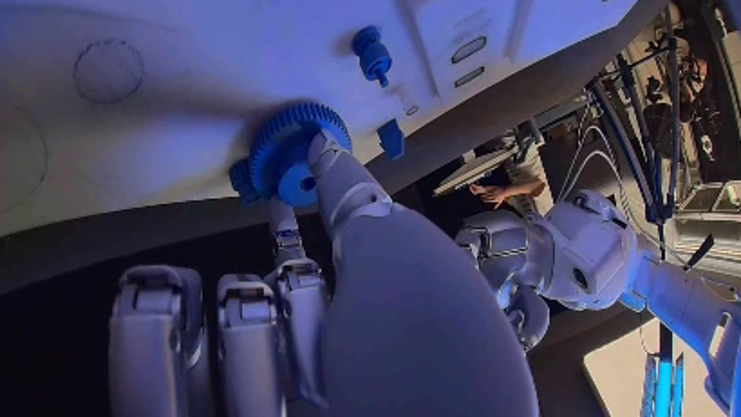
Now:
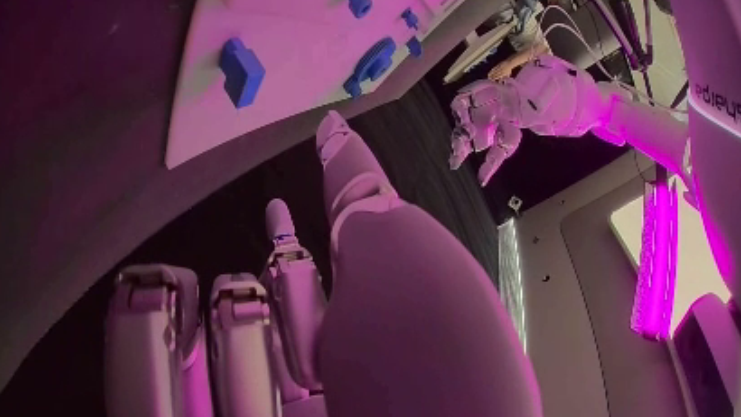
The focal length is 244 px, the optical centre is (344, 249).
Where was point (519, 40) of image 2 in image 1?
[515, 170]
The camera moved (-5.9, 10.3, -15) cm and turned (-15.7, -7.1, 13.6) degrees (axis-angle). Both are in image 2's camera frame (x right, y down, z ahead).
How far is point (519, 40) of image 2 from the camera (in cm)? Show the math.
Match in image 1: (515, 170)
Lens distortion: too large to triangulate
Depth ≈ 117.6 cm
